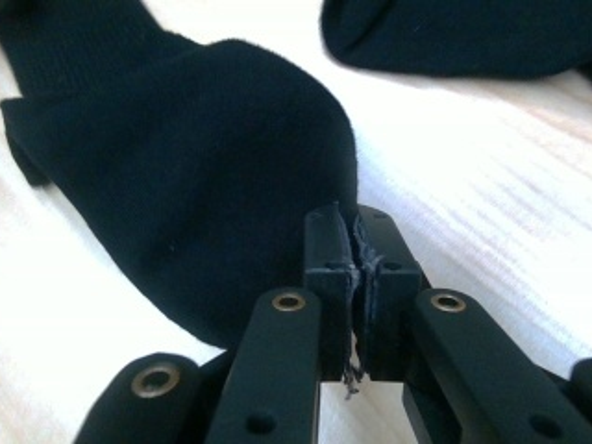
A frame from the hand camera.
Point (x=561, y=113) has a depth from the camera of 150 millimetres.
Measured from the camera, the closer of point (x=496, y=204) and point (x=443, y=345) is point (x=443, y=345).
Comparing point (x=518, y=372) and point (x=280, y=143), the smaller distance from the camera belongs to point (x=518, y=372).
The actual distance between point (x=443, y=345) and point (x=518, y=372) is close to 11 millimetres.
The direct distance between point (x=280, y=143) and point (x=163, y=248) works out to 56 millimetres.
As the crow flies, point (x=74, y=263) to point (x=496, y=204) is 163 millimetres.
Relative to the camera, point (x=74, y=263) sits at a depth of 162 millimetres.
